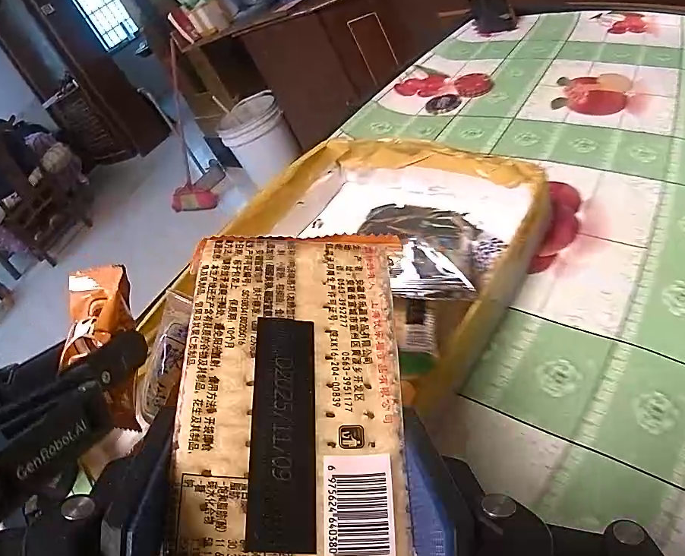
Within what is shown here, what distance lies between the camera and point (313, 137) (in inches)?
72.16

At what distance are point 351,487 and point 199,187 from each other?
241.2 centimetres

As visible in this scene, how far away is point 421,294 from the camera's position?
0.690ft

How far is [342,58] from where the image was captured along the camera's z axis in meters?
1.44

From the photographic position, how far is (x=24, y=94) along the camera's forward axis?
378.0 cm

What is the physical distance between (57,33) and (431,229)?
3.84 meters

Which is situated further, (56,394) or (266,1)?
(266,1)

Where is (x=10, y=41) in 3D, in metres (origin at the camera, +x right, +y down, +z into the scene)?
(-3.213, -2.449, 3.356)

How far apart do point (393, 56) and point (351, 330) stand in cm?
152.1

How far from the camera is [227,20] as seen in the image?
1.67 meters

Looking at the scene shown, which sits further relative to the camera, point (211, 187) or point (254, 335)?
point (211, 187)

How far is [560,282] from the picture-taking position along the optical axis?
0.24m

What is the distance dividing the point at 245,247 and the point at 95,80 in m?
3.87

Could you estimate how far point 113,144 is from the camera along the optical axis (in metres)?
3.58

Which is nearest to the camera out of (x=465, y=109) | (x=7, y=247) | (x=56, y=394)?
(x=56, y=394)

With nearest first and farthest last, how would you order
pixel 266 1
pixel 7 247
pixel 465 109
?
pixel 465 109 < pixel 266 1 < pixel 7 247

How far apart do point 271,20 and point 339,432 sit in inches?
64.27

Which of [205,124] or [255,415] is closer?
[255,415]

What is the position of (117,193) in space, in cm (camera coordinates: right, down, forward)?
(-165.5, -64.8, 315.3)

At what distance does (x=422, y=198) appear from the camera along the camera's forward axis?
33.3 cm

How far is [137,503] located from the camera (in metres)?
0.07

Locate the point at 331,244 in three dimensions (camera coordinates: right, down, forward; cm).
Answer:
(-0.3, -1.0, 14.0)

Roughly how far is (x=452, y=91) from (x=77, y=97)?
13.169 ft
